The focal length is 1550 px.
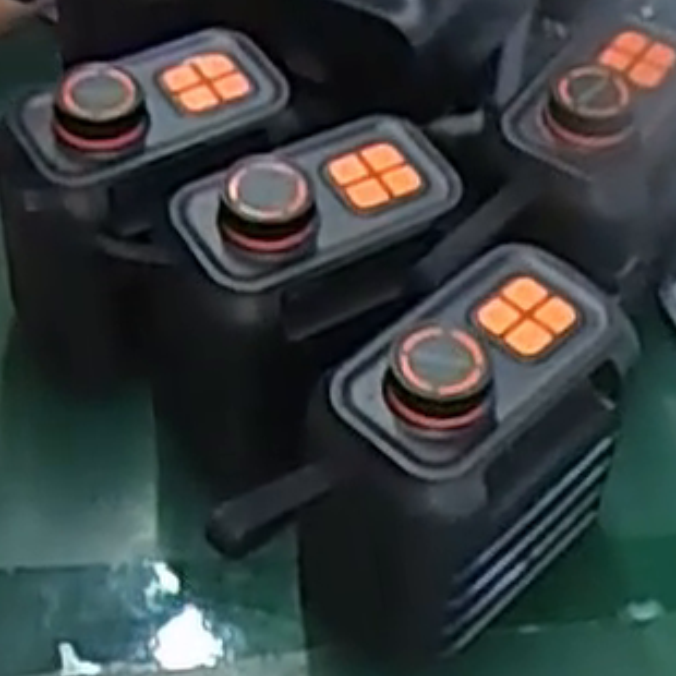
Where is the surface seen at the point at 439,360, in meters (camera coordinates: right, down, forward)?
(0.025, 0.005, 0.381)

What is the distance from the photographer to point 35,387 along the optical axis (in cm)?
49.4

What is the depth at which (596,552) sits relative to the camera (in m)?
0.465

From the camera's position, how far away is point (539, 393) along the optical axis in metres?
0.388

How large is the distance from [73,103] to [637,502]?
208 mm

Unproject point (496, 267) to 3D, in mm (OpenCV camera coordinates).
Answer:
(43, -19, 420)

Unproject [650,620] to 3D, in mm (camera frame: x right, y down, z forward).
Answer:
(90, 80, 457)

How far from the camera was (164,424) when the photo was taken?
519mm

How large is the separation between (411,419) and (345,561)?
0.134ft

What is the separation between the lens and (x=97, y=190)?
430 mm

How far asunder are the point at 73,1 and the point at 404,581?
208 mm

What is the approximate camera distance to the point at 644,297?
1.684ft

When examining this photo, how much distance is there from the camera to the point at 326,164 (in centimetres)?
43.5

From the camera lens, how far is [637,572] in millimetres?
464

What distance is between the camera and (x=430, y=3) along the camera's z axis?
460mm
